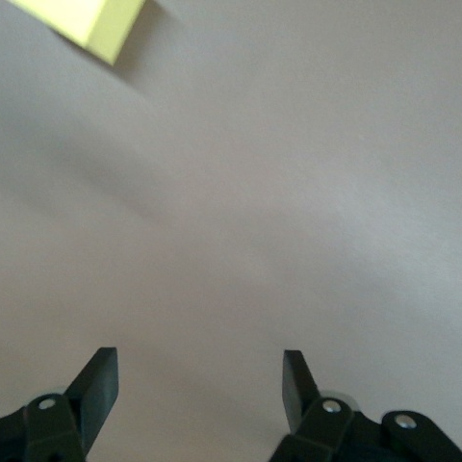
Does the yellow cube sit on the left-hand side of the gripper in this picture? Reply YES or NO. YES
Tool frame: the yellow cube's up/down offset from the tool axis? In centimeters, please. up 19
